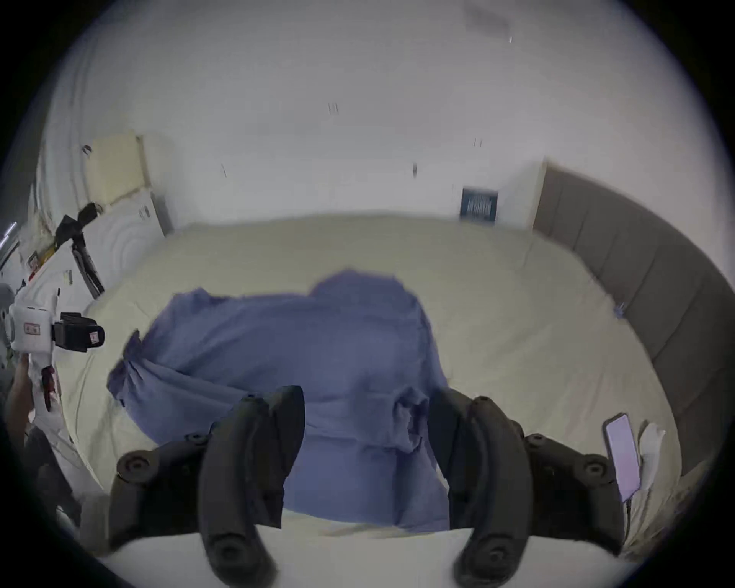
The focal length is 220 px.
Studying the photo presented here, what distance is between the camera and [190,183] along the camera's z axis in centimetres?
90.4

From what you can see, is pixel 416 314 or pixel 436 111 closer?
pixel 416 314

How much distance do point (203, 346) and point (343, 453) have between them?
12.16 inches

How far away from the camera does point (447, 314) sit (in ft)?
1.262

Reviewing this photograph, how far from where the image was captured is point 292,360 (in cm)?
31.0

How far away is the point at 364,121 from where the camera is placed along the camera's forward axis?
27.96 inches

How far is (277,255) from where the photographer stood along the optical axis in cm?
60.2

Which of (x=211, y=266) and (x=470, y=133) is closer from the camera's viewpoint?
(x=211, y=266)

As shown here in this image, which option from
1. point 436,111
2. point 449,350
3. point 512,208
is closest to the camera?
point 449,350

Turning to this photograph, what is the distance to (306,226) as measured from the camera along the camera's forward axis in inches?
31.67

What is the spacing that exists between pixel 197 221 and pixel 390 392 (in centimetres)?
149.0

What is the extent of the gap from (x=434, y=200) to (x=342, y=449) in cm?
96.1

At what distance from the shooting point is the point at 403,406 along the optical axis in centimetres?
24.9

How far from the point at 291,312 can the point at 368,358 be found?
167 millimetres

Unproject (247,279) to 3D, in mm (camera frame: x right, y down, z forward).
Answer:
(-306, -38, 498)

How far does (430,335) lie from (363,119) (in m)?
0.876

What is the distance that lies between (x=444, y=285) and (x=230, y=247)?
0.716 m

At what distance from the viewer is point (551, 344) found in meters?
0.295

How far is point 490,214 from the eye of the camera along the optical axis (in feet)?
2.866

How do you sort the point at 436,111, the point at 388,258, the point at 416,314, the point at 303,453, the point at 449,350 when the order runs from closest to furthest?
the point at 303,453 < the point at 449,350 < the point at 416,314 < the point at 388,258 < the point at 436,111

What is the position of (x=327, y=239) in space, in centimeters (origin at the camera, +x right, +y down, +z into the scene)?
(-13.0, -17.7, 67.7)

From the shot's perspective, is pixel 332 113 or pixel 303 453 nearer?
pixel 303 453

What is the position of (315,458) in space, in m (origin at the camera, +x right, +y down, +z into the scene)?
(-0.061, 0.190, 0.202)
